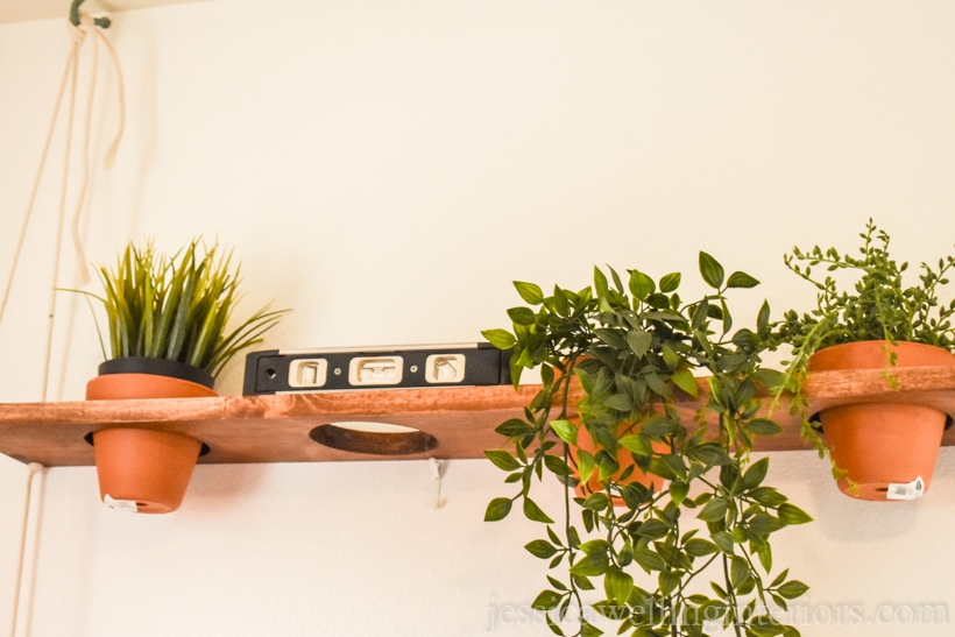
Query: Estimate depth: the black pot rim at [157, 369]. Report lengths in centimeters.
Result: 118.8 cm
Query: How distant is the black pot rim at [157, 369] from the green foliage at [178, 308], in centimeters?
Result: 6.2 cm
